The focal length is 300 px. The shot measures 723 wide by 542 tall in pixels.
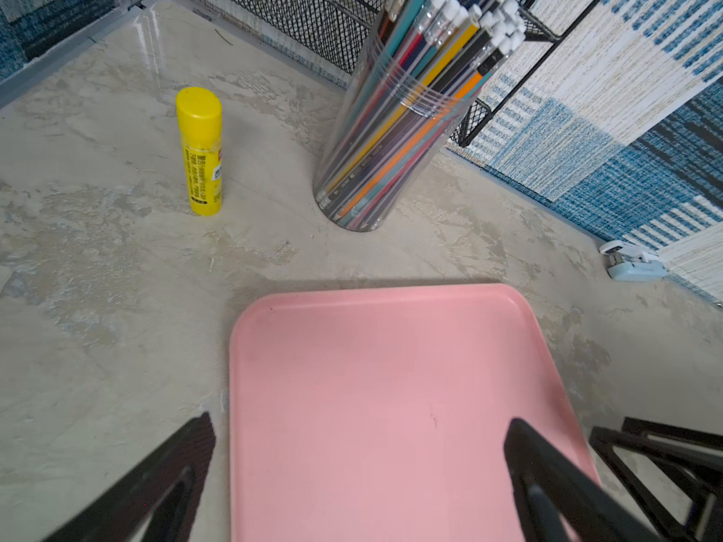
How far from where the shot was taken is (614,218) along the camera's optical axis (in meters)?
0.488

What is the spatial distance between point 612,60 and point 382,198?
0.312 metres

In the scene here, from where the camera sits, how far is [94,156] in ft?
0.772

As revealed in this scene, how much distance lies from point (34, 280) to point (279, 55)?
332mm

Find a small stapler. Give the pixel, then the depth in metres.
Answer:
[635,265], 0.431 metres

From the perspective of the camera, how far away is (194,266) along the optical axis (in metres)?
0.230

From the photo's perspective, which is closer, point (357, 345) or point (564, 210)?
point (357, 345)

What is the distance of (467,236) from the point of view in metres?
0.361

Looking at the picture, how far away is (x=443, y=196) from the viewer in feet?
1.229

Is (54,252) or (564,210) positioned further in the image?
(564,210)

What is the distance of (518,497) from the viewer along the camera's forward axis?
0.096 meters

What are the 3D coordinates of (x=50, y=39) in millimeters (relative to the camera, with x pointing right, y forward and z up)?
(-300, 283, 209)

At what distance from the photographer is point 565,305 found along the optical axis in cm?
37.8

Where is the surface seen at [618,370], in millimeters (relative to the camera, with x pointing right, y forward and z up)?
(306, 367, -111)

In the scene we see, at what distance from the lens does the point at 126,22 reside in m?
0.303

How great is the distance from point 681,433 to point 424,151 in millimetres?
282

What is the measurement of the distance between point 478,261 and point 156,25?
1.401 ft

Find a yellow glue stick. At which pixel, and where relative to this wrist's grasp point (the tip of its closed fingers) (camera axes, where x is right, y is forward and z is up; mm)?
(200, 150), offset (-102, 94, 120)

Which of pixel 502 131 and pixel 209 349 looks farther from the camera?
pixel 502 131
